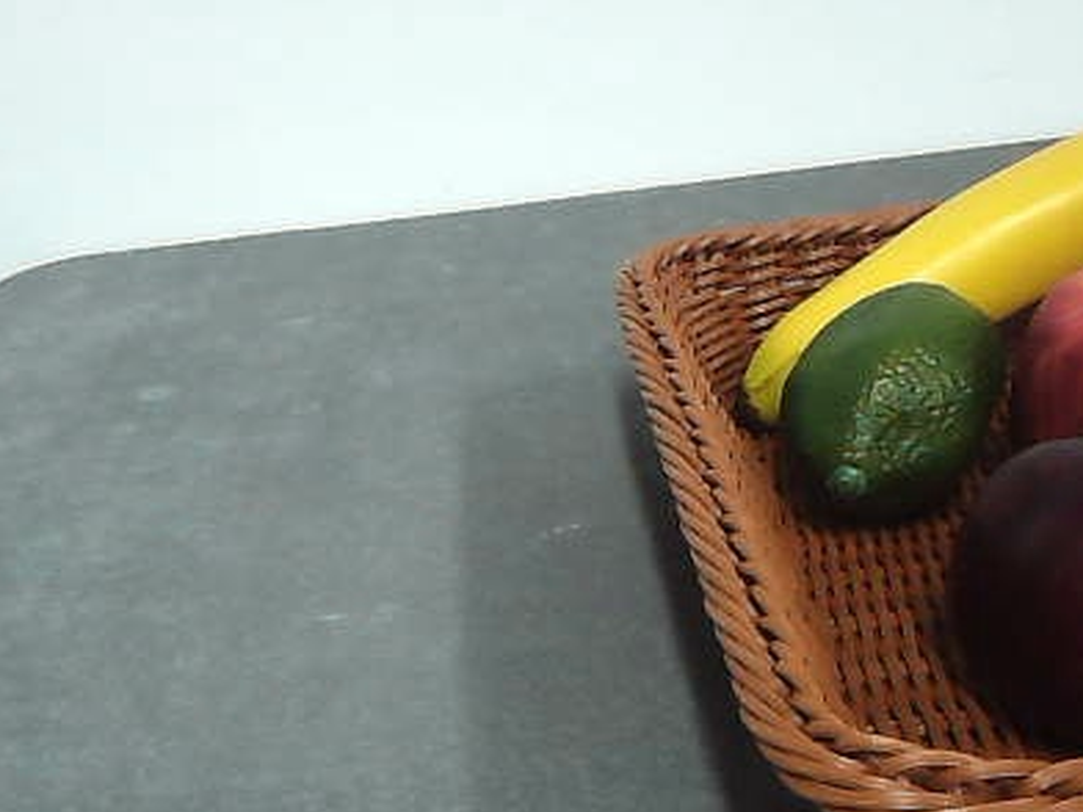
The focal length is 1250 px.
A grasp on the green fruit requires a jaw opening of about 5.3 centimetres.
